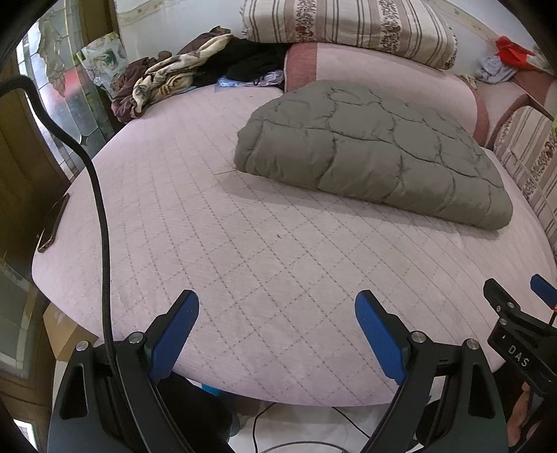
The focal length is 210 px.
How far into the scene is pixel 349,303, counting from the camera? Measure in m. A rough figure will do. I'd estimate 0.21 m.
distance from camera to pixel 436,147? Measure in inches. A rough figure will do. It's roughly 10 in from the lens.
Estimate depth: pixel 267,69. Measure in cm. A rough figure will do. Estimated at 59 cm.
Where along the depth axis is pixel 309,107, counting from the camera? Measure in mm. Looks like 284 mm.
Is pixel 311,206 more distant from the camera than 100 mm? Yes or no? yes
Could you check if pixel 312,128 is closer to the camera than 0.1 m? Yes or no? no
